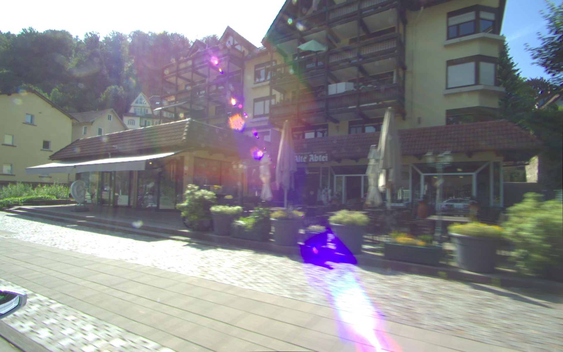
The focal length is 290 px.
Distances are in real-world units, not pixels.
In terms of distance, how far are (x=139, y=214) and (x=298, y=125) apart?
40.0 feet

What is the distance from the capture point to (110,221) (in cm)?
1108

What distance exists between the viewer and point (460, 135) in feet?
43.8

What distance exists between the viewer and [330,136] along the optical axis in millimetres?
19954

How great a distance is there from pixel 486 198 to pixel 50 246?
60.5 feet

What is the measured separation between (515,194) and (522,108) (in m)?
28.4

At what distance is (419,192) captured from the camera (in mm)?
15577

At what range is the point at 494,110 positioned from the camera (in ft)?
51.3

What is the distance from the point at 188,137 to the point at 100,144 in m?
8.29

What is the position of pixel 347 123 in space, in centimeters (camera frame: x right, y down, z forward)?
(441, -376, 1937)

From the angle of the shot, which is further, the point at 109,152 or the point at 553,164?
the point at 553,164

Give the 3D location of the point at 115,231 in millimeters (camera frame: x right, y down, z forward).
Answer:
(-5863, 1674, 10122)

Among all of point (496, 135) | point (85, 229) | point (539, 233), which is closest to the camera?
point (539, 233)

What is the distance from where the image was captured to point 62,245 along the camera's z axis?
24.9ft

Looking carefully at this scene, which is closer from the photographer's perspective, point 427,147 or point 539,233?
point 539,233

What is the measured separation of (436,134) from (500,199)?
4.65 metres

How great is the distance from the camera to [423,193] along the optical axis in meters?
14.1

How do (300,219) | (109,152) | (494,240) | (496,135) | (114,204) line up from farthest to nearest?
(114,204), (109,152), (496,135), (300,219), (494,240)

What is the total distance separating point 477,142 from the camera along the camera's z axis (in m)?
12.6

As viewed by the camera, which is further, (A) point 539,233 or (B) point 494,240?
(B) point 494,240

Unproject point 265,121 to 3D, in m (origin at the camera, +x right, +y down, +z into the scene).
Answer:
(-1.33, -4.60, 23.09)

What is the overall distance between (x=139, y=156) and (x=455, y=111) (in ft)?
54.9

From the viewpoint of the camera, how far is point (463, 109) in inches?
621
